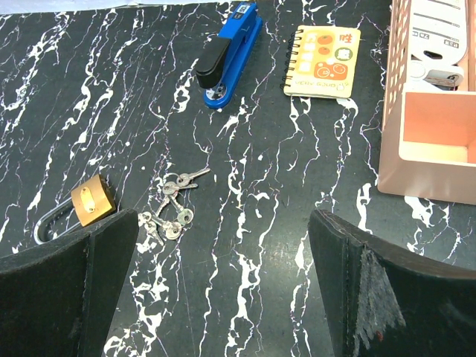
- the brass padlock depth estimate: 14.4 in
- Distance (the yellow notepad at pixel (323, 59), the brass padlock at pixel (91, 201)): 13.4 in
